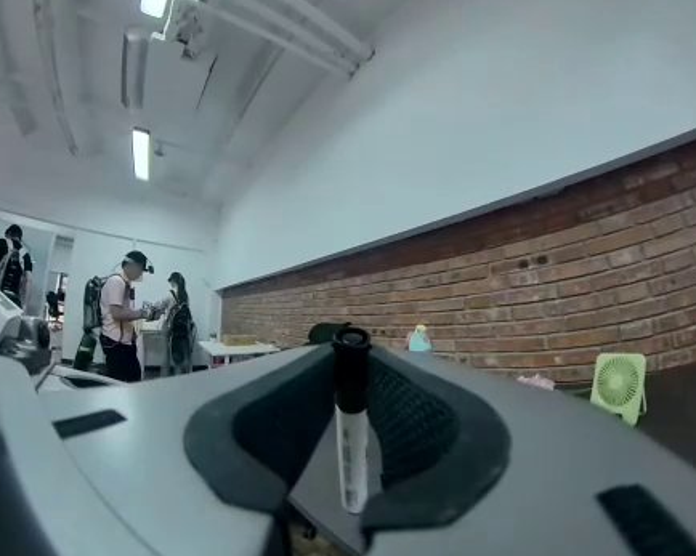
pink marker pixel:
not in view
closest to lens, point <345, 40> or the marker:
the marker
